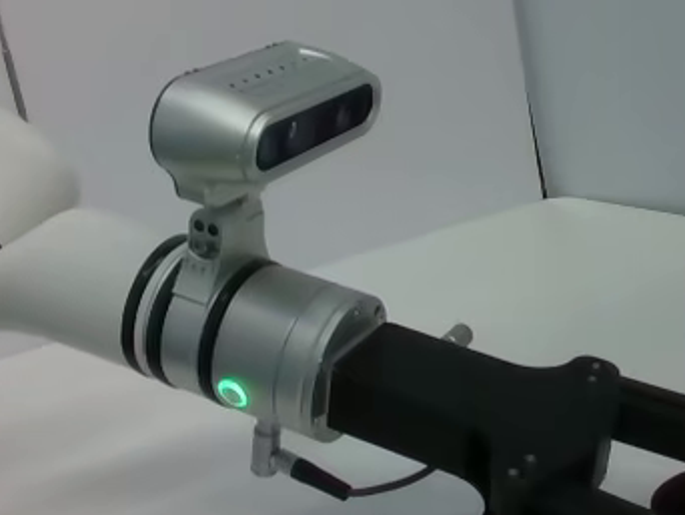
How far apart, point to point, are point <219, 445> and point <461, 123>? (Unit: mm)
About 452 millimetres apart.
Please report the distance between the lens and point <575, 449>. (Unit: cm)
Estimated at 39.8 centimetres.
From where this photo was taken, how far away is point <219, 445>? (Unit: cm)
I'd estimate 62.0 centimetres.
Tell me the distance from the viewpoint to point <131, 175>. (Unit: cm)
Around 88.6 centimetres.
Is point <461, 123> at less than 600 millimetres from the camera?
nope
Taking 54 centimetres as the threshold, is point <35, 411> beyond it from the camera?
yep
